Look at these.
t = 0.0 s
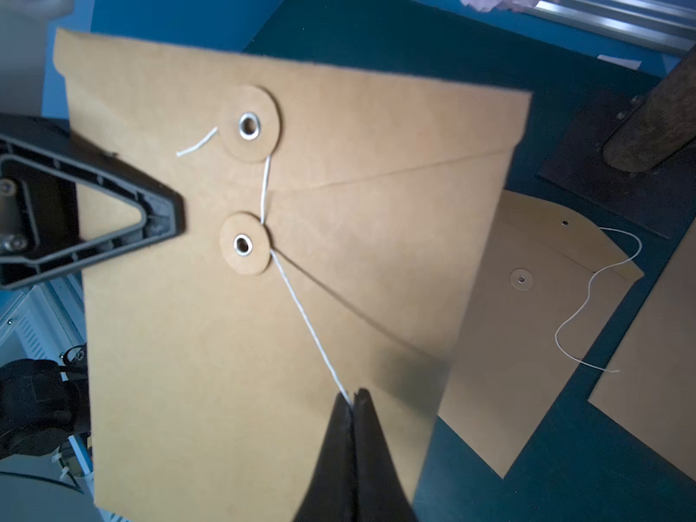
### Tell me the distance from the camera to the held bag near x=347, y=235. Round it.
I'd estimate 11 cm.

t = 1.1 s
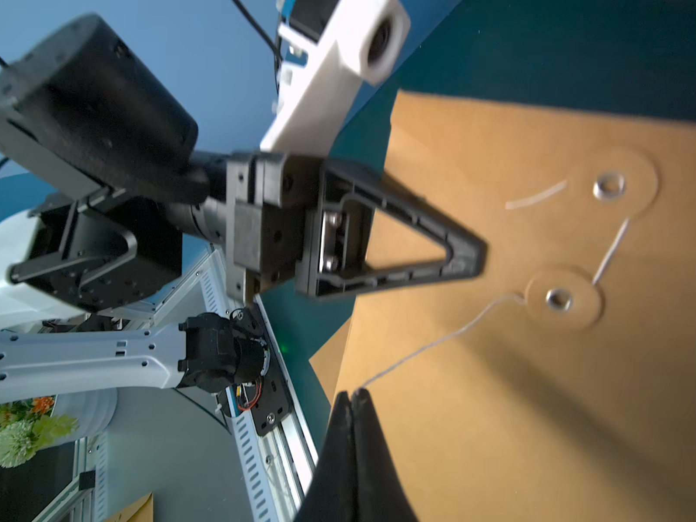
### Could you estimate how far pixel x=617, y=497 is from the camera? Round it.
Looks like 11 cm.

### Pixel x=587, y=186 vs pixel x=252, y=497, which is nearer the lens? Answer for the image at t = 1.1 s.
Looks like pixel x=587, y=186.

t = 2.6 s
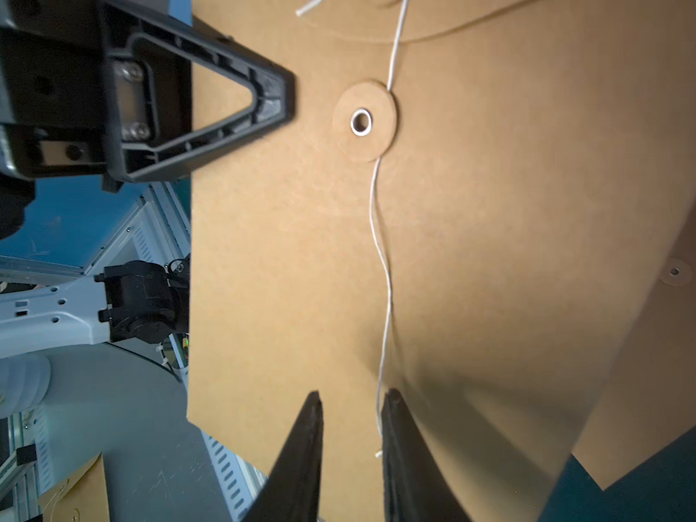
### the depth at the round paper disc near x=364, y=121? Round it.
9 cm.

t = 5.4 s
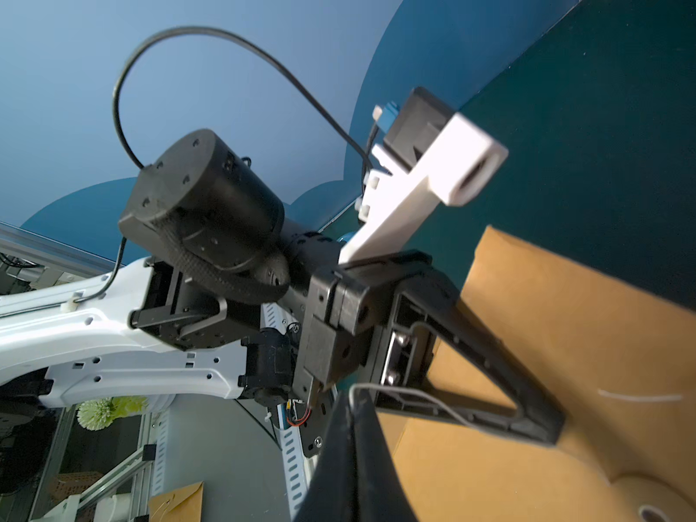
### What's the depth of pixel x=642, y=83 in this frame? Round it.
Close to 38 cm.

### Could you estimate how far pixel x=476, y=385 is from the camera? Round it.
Somewhere near 13 cm.

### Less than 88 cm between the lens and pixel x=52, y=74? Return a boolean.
True

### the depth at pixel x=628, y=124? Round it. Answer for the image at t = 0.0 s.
I'd estimate 31 cm.

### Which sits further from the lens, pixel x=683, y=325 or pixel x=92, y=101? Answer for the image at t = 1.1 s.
It's pixel x=92, y=101.

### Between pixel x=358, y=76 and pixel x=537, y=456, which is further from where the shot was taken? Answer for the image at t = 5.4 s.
I'd go with pixel x=358, y=76.

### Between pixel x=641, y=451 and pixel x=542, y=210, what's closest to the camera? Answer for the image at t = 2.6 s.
Should be pixel x=542, y=210.

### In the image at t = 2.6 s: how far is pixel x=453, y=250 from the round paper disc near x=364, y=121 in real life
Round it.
I get 5 cm.

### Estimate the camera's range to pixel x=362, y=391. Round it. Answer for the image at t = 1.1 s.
It's about 10 cm away.

